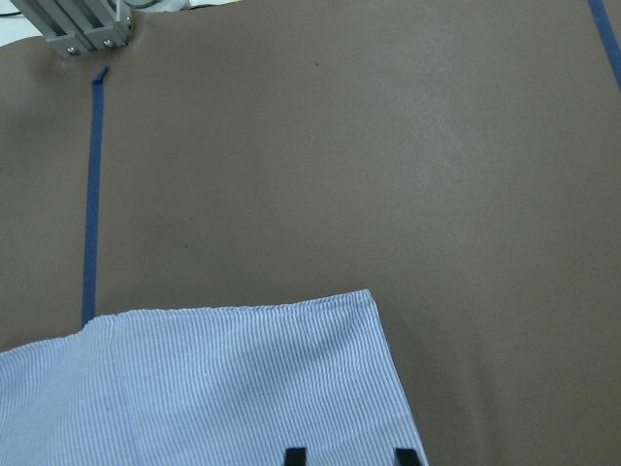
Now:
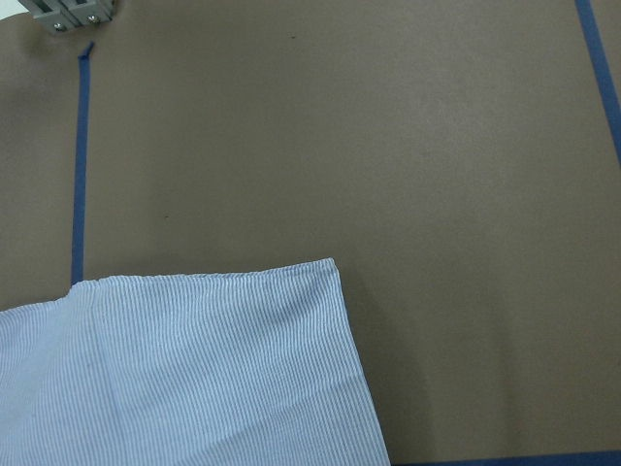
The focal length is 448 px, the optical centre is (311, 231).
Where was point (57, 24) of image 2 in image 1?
[71, 48]
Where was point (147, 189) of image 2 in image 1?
[166, 218]
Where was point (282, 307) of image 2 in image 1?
[317, 341]
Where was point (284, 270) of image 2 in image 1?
[318, 302]
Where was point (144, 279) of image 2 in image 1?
[167, 312]
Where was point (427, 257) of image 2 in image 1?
[467, 287]
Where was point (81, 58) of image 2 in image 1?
[94, 83]
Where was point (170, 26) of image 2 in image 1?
[189, 52]
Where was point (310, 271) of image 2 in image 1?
[346, 303]
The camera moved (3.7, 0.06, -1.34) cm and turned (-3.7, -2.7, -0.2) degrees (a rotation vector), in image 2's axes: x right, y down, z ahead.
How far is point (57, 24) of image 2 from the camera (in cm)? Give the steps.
Match in image 1: (71, 48)
Lens distortion: small
Corrected for the turn = (71, 48) rotated by (3.7, 2.7, 0.2) degrees = (92, 17)
Disparity in x = 92 - 57 = 35 px
Pixels from centre = 92 - 311 = -219 px
Depth = (focal length * move right - pixels from centre * move ahead) / disparity = (448 * 3.7 - (-219) * (-1.34)) / 35 = (1657.6 - 293.46) / 35 = 1364.14 / 35 = 39.0 cm
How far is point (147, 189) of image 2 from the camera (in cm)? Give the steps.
Match in image 1: (166, 218)
Lens distortion: small
Corrected for the turn = (166, 218) rotated by (3.7, 2.7, 0.2) degrees = (189, 189)
Disparity in x = 189 - 147 = 42 px
Pixels from centre = 189 - 311 = -122 px
Depth = (focal length * move right - pixels from centre * move ahead) / disparity = (448 * 3.7 - (-122) * (-1.34)) / 42 = (1657.6 - 163.48) / 42 = 1494.12 / 42 = 35.6 cm
